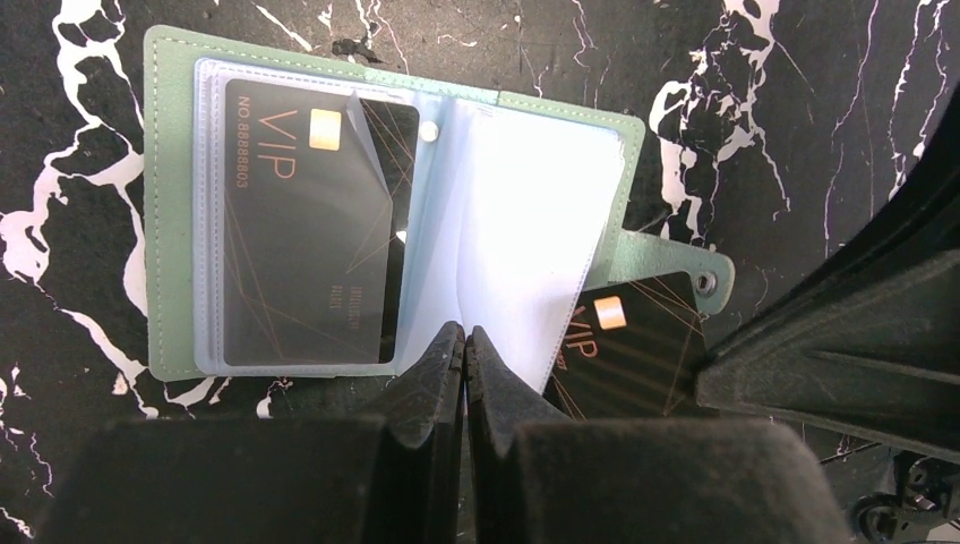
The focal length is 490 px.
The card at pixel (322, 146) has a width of 5.7 centimeters.
